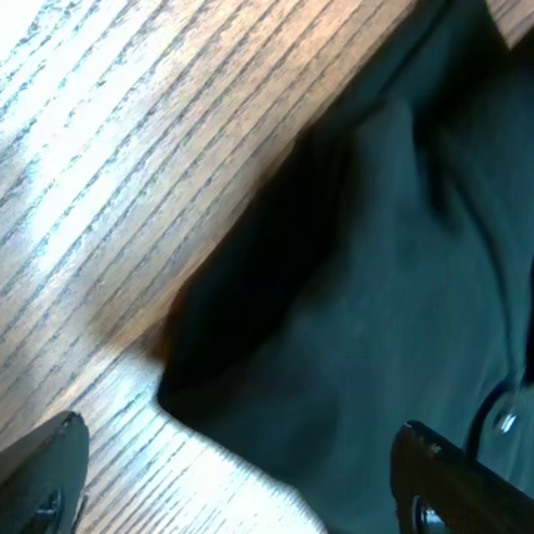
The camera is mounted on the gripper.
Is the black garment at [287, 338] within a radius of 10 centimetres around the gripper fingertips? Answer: Yep
